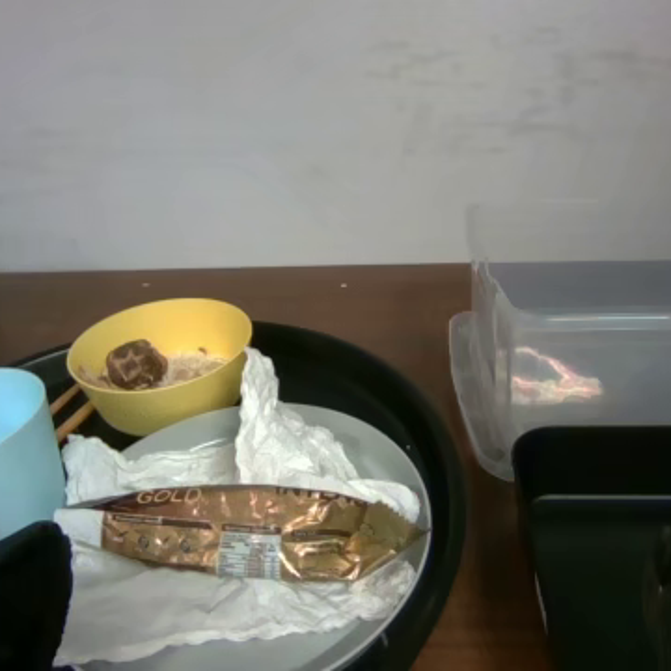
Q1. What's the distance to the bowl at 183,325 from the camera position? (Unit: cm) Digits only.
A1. 45.6

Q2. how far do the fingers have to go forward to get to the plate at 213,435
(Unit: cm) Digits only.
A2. 23.9

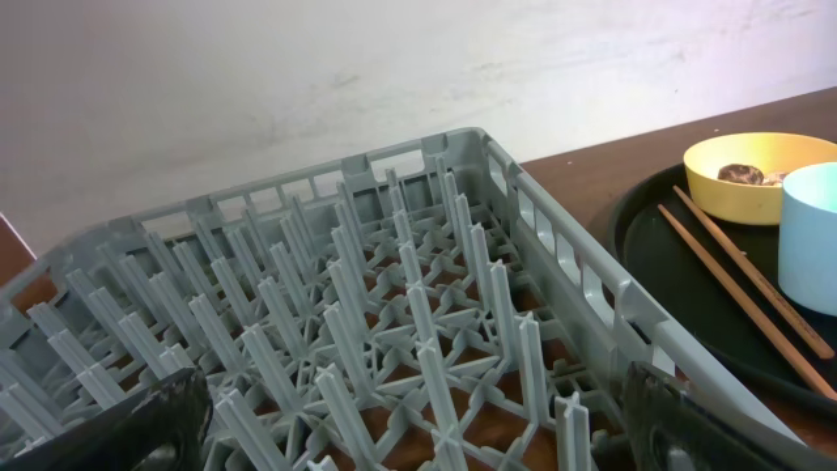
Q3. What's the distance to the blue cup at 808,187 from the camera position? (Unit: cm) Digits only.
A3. 28.6

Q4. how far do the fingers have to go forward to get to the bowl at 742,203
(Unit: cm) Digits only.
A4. 27.3

